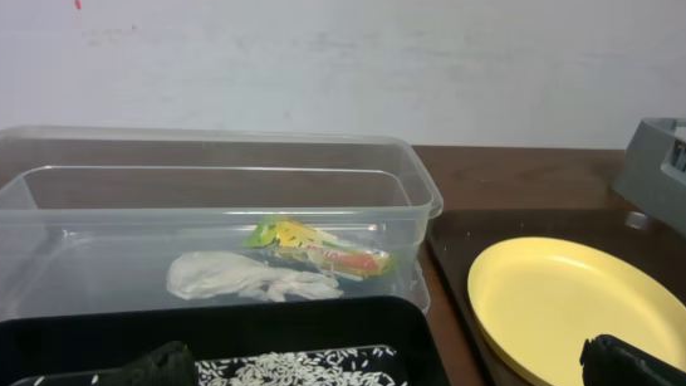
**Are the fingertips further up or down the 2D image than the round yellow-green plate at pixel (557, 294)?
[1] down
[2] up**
[1] down

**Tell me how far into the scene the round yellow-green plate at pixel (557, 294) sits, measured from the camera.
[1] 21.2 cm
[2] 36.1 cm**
[2] 36.1 cm

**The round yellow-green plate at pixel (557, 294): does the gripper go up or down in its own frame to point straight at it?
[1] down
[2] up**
[1] down

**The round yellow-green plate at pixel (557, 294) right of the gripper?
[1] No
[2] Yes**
[2] Yes

